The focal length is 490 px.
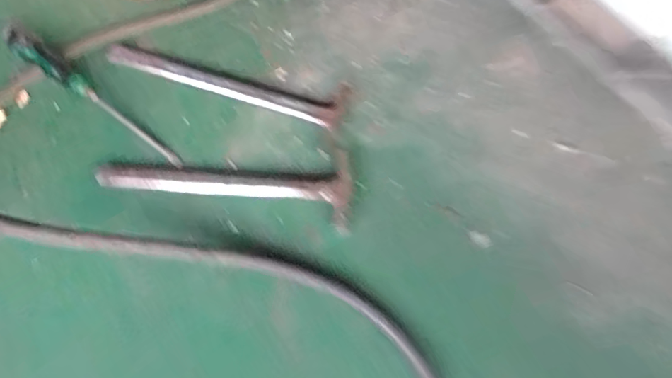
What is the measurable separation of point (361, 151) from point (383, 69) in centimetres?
11.5

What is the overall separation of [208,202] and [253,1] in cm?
28.8

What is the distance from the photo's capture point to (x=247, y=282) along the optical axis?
1.908 ft

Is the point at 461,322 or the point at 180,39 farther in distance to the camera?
the point at 180,39

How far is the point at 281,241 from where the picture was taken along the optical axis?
1.951ft

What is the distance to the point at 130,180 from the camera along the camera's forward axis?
1.939 feet

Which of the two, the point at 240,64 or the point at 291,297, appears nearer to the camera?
the point at 291,297

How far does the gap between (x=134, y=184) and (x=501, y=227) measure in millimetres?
449

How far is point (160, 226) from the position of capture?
607mm

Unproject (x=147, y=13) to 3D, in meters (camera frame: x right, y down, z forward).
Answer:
(-0.259, -0.242, 0.680)

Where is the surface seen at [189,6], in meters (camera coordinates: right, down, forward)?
(-0.202, -0.252, 0.681)

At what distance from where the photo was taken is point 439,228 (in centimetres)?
61.9

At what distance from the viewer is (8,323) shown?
558 mm

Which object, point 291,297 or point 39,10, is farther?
point 39,10

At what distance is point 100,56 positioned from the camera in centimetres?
63.3

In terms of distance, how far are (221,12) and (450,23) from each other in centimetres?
31.2

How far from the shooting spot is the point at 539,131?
0.651 meters

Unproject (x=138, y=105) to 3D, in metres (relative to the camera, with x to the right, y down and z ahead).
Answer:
(-0.249, -0.106, 0.625)

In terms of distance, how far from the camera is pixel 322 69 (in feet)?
2.154

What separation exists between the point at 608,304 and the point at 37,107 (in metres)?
0.745

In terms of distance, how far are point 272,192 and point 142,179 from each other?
155mm
